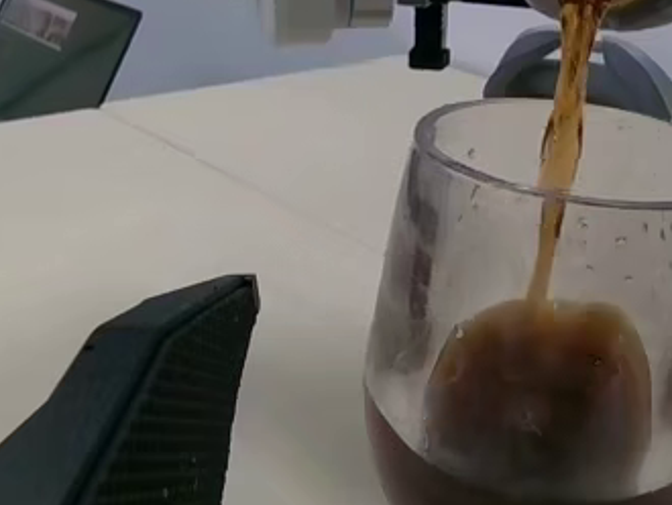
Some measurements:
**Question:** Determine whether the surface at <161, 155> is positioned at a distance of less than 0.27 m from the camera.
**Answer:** No.

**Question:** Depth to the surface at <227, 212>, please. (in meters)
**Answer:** 0.509 m from the camera.

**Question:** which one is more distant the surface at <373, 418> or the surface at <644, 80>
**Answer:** The surface at <644, 80> lies farther out.

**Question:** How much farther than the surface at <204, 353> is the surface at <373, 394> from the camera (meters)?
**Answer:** 0.071 m farther.

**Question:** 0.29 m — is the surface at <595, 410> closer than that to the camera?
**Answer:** Yes.

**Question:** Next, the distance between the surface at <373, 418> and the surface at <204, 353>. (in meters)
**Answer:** I get 0.079 m.

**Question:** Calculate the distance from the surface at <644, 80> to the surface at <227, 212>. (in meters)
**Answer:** Just about 0.335 m.

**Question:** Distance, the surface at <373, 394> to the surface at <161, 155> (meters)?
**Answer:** Looks like 0.460 m.

